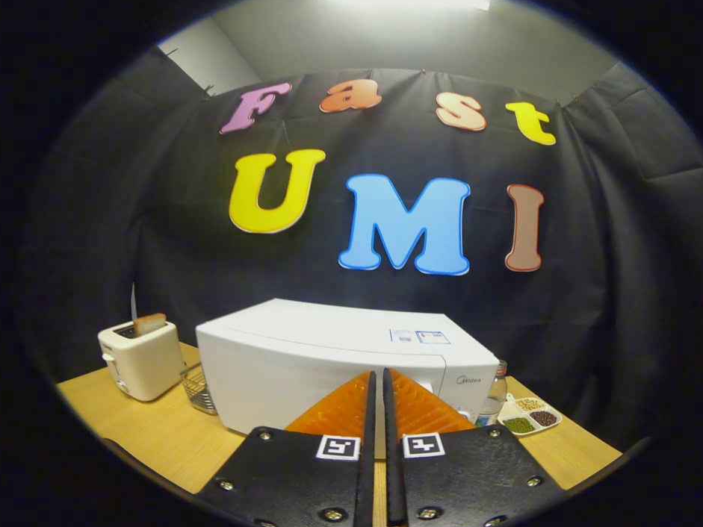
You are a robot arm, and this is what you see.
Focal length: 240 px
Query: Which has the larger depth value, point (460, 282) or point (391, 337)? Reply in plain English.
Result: Between point (460, 282) and point (391, 337), the one lying at greater depth is point (460, 282).
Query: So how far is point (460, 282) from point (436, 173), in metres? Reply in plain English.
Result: distance from point (460, 282) to point (436, 173) is roughly 0.337 m
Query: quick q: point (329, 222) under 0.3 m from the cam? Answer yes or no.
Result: No.
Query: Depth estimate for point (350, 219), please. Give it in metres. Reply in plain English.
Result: Relative to the camera, point (350, 219) sits at a depth of 0.609 m.
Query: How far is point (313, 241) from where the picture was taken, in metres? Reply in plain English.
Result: Point (313, 241) has a depth from the camera of 0.619 m.
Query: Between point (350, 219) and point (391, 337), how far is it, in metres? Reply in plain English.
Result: Point (350, 219) lies at a distance from point (391, 337) of about 0.386 m.
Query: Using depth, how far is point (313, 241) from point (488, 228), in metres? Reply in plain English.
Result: The distance separating point (313, 241) and point (488, 228) is roughly 0.457 m.
